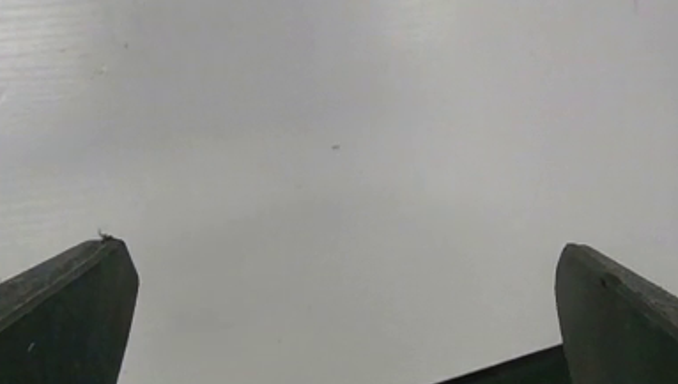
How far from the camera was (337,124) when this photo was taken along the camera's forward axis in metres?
0.414

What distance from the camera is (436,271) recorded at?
44.6 cm

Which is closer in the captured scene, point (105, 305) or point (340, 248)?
point (105, 305)

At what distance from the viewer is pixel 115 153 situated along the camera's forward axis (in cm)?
36.6

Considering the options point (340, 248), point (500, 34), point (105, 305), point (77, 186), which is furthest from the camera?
point (500, 34)

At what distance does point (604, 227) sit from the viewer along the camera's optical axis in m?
0.500

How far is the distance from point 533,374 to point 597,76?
19.5 centimetres

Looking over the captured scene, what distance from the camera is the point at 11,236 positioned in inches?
13.75

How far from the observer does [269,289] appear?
0.403 metres

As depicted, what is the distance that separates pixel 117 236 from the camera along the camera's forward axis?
37.0cm

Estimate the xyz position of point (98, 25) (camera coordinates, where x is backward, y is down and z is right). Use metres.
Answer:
(-0.359, -0.078, -0.112)

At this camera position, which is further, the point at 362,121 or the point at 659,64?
the point at 659,64

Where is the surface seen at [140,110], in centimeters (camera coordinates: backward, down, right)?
(-37.0, -3.9, -9.5)

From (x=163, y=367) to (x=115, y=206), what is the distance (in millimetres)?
83

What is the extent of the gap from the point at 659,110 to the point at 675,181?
2.03 inches

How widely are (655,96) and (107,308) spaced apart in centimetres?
46.3

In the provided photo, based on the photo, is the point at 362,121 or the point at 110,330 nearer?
the point at 110,330

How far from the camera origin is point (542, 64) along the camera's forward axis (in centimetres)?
47.1

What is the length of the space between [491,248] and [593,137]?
105 mm

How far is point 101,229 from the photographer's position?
0.366 meters

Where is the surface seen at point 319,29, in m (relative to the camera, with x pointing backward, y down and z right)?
(-0.406, -0.086, -0.010)

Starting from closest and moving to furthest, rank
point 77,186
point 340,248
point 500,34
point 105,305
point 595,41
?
point 105,305 < point 77,186 < point 340,248 < point 500,34 < point 595,41

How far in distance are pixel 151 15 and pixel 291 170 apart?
104 millimetres
